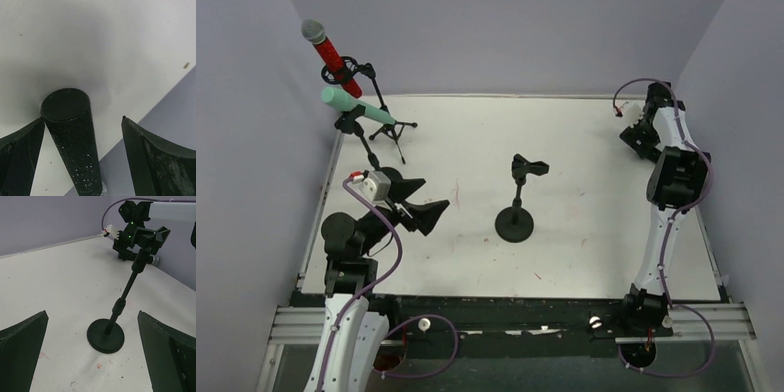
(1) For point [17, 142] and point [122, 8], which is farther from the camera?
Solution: point [122, 8]
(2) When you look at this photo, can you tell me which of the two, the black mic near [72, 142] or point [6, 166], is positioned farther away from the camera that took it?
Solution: black mic near [72, 142]
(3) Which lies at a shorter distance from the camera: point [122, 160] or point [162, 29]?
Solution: point [162, 29]
